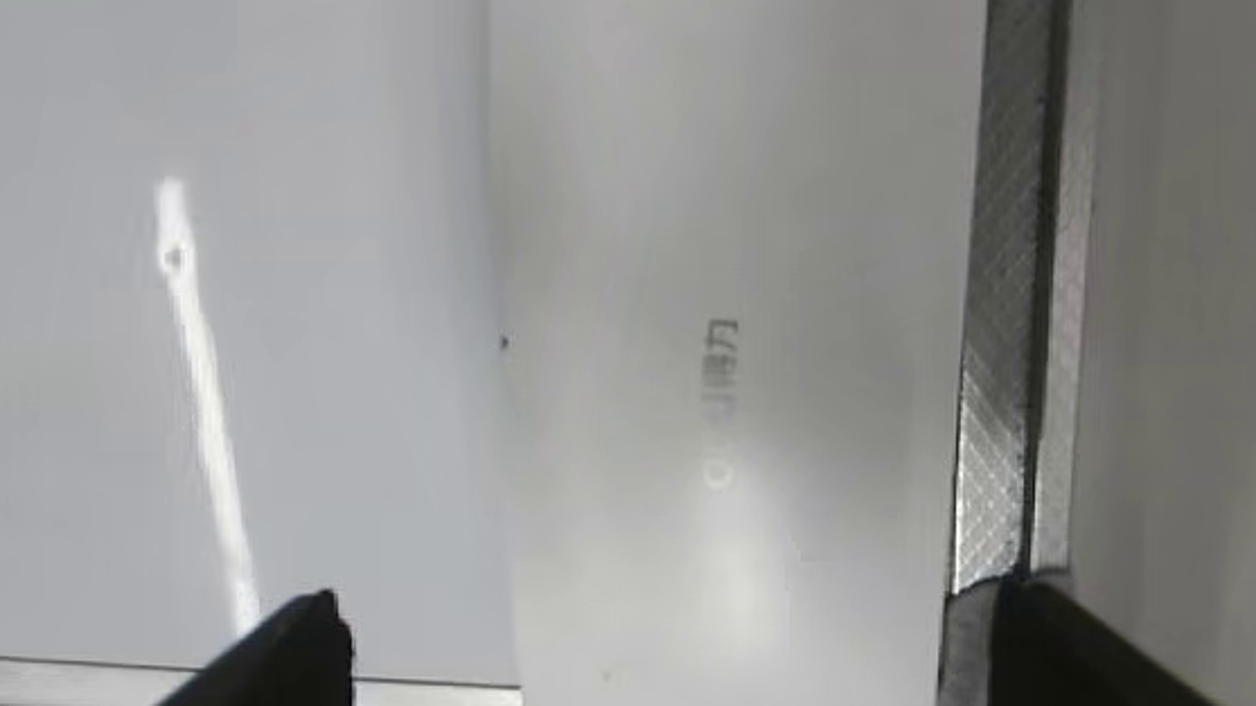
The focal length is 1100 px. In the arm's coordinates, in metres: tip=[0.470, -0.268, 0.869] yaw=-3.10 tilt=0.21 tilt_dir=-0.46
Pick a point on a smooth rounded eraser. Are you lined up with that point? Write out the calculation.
Smooth rounded eraser: pixel (729, 357)
Where the gripper would land: (710, 520)
Offset right in the picture ~ 0.002 m
Offset up in the picture ~ 0.024 m
Picture right, in the arm's axes = (cos(yaw), sin(yaw)) = (cos(-3.10), sin(-3.10)) = (-0.999, -0.042)
Picture up, in the arm's axes = (-sin(yaw), cos(yaw)) = (0.042, -0.999)
Move = offset right * picture right + offset up * picture up = 0.002 * (-0.999, -0.042) + 0.024 * (0.042, -0.999) = (-0.001, -0.024) m
New position = tip + move = (0.470, -0.268) + (-0.001, -0.024) = (0.469, -0.292) m
Distance to move = sqrt((-0.001)**2 + (-0.024)**2) = 0.024 m
Lined up (within 0.02 m)? 0.024 >= 0.02, so no
